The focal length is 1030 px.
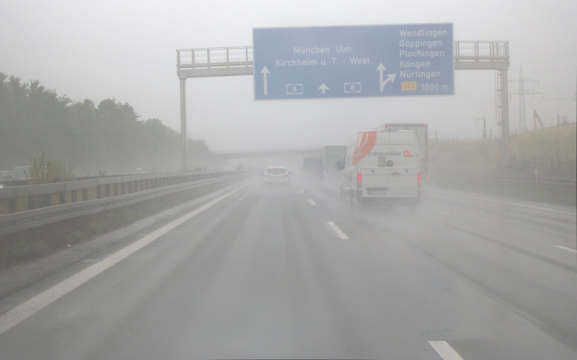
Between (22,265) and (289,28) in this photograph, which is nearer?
(22,265)

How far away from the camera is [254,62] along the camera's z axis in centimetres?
6654

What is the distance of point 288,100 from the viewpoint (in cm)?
6676

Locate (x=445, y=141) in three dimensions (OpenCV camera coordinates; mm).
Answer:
(10307, -2279, 66711)

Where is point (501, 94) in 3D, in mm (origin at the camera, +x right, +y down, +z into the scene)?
(13769, -5257, 65972)

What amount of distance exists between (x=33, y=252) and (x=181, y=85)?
166 ft

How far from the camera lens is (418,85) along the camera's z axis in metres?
66.7

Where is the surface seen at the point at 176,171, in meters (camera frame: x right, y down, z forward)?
(-7.08, -0.32, 66.56)

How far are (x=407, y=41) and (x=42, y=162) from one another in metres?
48.7

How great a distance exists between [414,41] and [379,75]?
10.2ft

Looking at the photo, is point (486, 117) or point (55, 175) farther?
point (486, 117)

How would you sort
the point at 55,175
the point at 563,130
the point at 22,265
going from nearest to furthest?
the point at 22,265 < the point at 55,175 < the point at 563,130

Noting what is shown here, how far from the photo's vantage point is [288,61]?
66.6 metres

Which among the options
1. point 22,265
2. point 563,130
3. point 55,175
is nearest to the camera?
point 22,265

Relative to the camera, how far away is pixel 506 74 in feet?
216

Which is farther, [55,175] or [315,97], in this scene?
[315,97]

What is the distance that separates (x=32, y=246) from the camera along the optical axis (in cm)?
1648

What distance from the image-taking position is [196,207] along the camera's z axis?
219 feet

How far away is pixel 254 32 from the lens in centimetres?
6644

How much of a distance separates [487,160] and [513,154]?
5.52 feet

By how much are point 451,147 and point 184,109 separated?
57.3ft

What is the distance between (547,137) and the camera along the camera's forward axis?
65874 millimetres

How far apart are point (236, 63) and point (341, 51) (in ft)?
22.4
